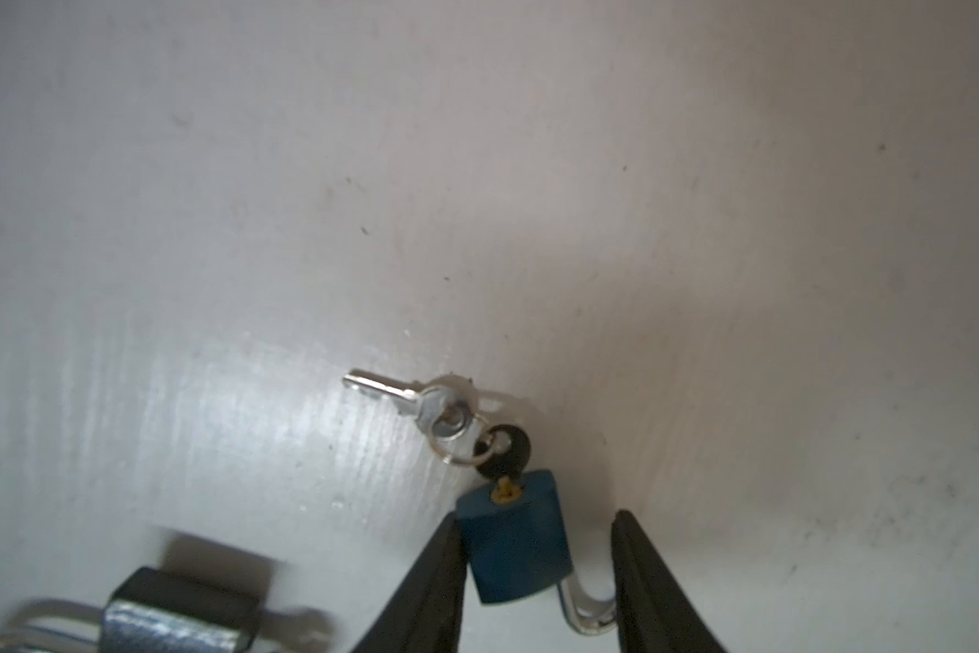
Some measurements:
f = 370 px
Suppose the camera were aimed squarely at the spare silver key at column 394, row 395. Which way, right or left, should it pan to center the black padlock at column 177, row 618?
left
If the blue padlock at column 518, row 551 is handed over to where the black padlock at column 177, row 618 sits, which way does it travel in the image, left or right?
left
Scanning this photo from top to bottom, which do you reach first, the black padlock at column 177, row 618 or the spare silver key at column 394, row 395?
the spare silver key
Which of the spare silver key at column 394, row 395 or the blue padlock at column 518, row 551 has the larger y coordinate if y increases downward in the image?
the blue padlock
